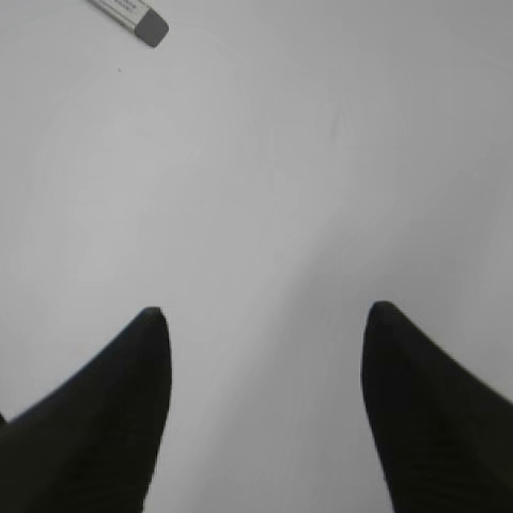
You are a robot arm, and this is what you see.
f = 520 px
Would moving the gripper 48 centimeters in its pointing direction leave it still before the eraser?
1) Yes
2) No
2
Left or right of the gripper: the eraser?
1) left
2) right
1
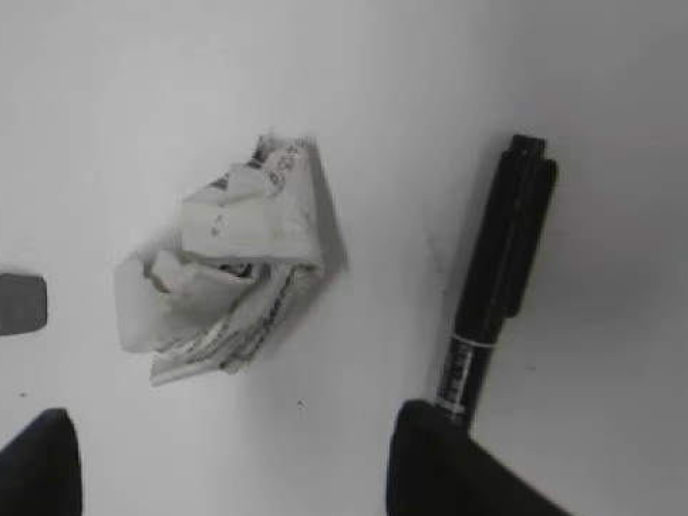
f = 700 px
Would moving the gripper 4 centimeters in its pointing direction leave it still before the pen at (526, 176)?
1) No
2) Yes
2
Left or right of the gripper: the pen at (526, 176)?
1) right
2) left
1
